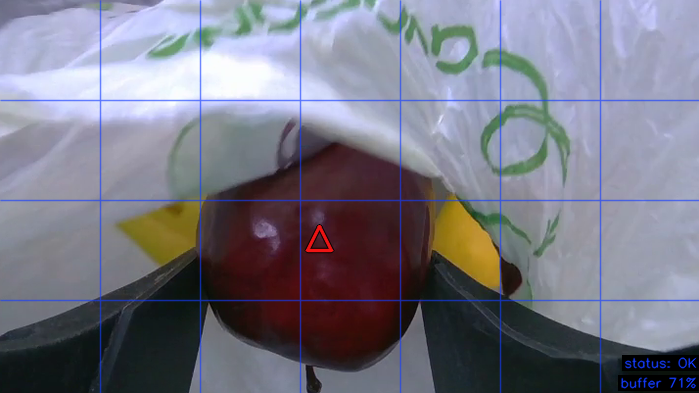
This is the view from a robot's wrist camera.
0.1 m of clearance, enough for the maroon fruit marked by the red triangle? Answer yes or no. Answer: Yes
